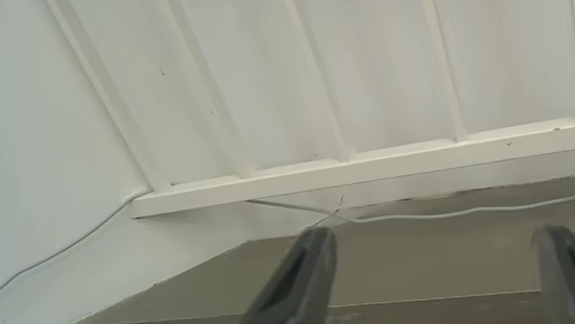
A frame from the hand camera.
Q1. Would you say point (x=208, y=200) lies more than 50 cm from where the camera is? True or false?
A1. True

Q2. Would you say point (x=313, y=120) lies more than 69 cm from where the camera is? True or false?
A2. True

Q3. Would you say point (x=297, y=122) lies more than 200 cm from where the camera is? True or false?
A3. False

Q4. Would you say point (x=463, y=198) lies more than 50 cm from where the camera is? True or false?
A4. True

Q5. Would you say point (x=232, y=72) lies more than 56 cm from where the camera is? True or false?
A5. True

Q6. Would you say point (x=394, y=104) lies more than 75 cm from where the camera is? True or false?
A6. True

